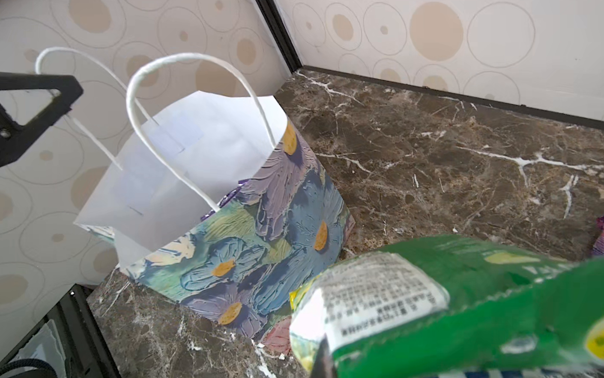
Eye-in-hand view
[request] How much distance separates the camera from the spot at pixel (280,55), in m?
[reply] Around 0.846 m.
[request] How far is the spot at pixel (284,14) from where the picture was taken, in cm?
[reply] The depth is 75.9 cm.
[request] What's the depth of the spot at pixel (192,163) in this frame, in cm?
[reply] Roughly 40.1 cm from the viewpoint.
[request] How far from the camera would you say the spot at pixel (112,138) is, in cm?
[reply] Maybe 65.1 cm.
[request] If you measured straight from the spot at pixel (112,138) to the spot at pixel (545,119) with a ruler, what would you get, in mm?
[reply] Around 818 mm.
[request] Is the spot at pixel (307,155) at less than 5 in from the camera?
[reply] Nope
